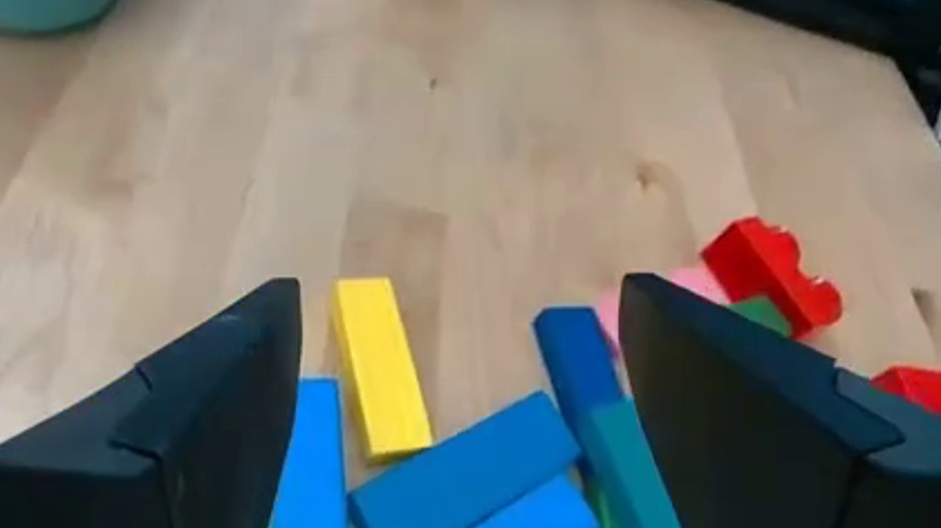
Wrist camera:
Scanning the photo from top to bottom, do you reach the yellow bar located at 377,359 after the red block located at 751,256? yes
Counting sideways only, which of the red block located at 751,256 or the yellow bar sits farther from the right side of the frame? the yellow bar
